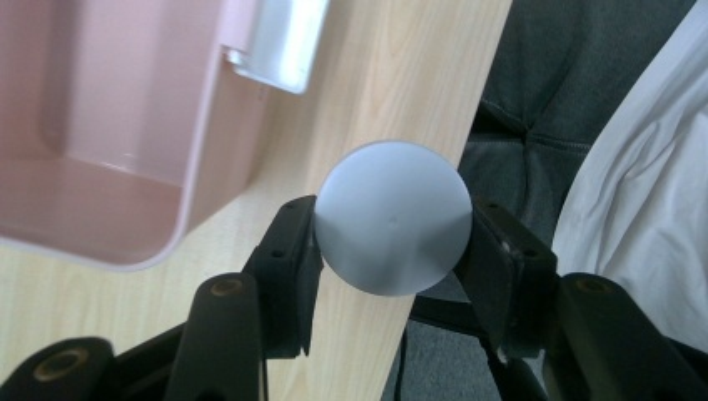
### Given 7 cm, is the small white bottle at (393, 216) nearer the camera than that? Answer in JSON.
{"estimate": false}

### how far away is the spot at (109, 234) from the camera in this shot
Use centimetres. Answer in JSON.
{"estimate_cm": 16.5}

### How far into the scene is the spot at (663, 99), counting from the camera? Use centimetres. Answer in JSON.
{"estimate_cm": 29.9}

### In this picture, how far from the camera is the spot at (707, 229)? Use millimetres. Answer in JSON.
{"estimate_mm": 276}

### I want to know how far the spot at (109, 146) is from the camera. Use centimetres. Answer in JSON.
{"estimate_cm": 25.0}

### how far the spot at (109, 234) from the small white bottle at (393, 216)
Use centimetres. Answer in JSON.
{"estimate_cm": 14.3}

